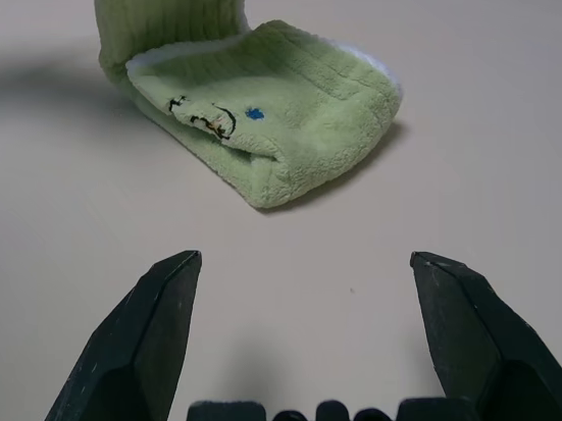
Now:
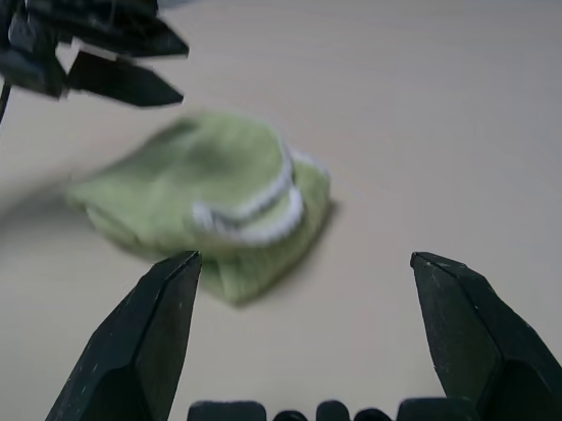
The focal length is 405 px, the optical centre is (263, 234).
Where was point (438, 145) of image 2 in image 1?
[538, 79]
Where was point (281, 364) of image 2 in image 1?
[300, 284]
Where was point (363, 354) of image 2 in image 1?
[398, 293]
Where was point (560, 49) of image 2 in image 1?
out of view
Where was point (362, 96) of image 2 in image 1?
[457, 10]
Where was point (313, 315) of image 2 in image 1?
[349, 239]
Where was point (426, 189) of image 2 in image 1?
[513, 126]
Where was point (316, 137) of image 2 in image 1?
[392, 47]
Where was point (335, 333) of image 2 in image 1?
[369, 264]
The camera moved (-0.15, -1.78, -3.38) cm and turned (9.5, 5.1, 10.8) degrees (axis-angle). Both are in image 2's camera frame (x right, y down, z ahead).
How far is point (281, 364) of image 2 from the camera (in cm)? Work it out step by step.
In image 1: (300, 284)
Lens distortion: small
Corrected for the turn = (300, 284) rotated by (-9.5, -5.1, -10.8) degrees = (280, 349)
Parallax in y = 349 - 364 = -15 px
Pixels from centre = 349 - 234 = 115 px
Depth = (focal length * move down - pixels from centre * move ahead) / parallax = (405 * (-1.78) - 115 * (-3.38)) / (-15) = (-720.9 - (-388.7)) / (-15) = -332.2 / (-15) = 22.1 cm
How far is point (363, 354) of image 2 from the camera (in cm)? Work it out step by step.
In image 1: (398, 293)
Lens distortion: small
Corrected for the turn = (398, 293) rotated by (-9.5, -5.1, -10.8) degrees = (378, 337)
Parallax in y = 337 - 354 = -17 px
Pixels from centre = 337 - 234 = 103 px
Depth = (focal length * move down - pixels from centre * move ahead) / parallax = (405 * (-1.78) - 103 * (-3.38)) / (-17) = (-720.9 - (-348.14)) / (-17) = -372.76 / (-17) = 21.9 cm
